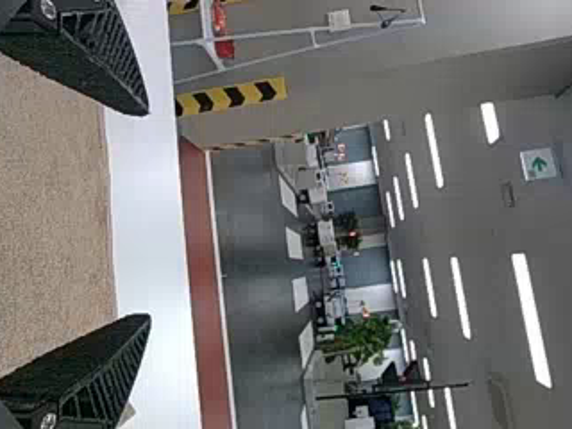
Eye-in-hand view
(1) Give a pixel on the green arrow sign, and its distance along the optical axis in m.
Solution: (538, 165), 2.79 m
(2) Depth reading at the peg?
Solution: not found
